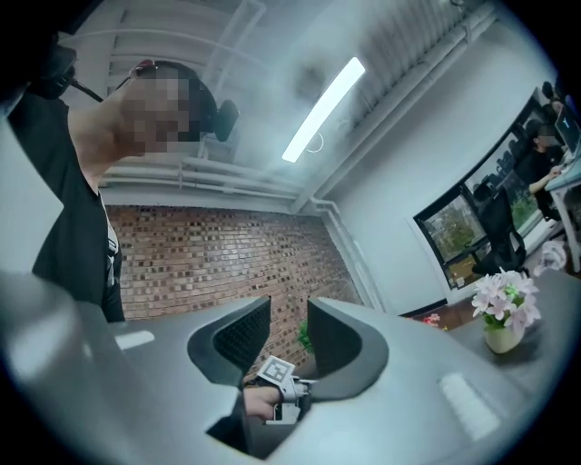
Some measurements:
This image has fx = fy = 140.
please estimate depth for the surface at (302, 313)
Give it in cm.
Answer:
158.6 centimetres
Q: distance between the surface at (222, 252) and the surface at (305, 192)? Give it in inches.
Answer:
65.9 inches
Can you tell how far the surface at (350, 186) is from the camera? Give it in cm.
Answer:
261.6 centimetres
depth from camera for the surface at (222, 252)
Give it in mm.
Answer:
1501 millimetres
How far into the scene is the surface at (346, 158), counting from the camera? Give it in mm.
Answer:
1807 millimetres
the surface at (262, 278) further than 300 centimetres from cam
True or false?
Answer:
false
